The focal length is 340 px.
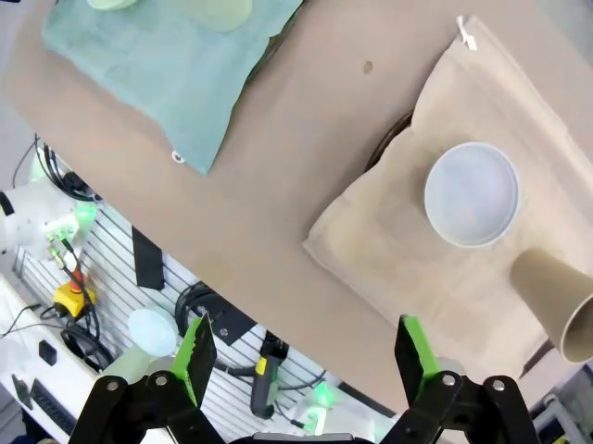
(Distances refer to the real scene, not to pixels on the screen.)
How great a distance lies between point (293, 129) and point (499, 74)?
0.869 feet

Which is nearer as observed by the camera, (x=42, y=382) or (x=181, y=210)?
(x=181, y=210)

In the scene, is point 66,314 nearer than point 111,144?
No

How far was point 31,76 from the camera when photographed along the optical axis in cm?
40.7

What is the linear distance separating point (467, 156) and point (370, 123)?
0.387 ft

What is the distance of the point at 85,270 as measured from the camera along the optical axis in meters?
0.663

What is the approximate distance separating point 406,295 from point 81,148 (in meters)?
0.514

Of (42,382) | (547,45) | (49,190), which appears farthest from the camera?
(42,382)

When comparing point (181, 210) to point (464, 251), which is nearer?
point (464, 251)

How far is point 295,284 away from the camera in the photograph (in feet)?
1.444

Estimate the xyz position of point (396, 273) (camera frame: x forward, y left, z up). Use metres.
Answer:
(0.400, -0.117, -0.054)

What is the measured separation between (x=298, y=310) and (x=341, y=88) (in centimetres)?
29.2

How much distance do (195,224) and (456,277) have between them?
35.0cm

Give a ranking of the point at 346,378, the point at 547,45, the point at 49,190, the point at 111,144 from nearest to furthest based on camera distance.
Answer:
the point at 547,45 < the point at 111,144 < the point at 346,378 < the point at 49,190

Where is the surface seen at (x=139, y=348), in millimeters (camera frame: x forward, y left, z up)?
(648, 354, -260)

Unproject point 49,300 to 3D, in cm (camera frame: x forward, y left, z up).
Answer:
(70.4, 66.7, -18.8)

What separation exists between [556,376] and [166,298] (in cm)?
76.5

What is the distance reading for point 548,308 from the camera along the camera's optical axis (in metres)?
0.278

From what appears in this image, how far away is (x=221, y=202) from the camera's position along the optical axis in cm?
42.2

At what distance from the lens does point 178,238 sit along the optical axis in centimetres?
44.5

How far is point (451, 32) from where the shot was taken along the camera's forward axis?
32.4 cm

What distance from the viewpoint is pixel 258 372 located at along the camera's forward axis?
24.15 inches

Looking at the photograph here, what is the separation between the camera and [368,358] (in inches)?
18.08
